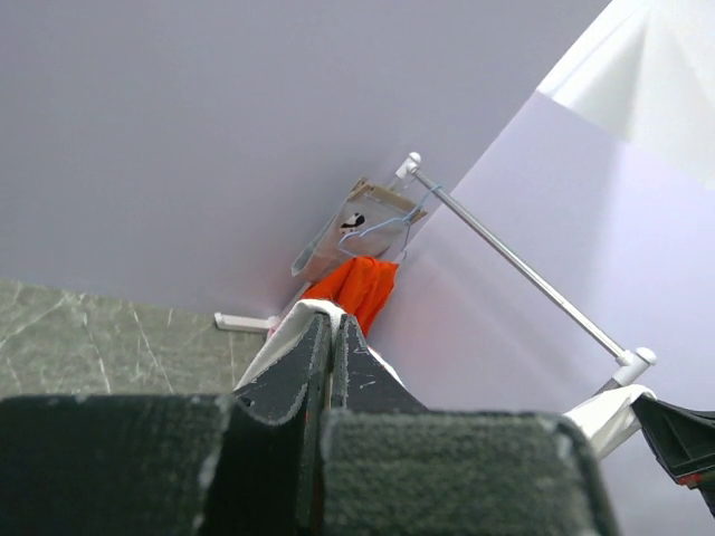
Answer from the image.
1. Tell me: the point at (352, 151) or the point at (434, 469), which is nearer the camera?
the point at (434, 469)
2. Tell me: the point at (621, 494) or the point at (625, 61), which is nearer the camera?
the point at (621, 494)
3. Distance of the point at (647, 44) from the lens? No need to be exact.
101 cm
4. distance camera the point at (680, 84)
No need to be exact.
95 cm
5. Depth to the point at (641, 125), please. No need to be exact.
97 cm
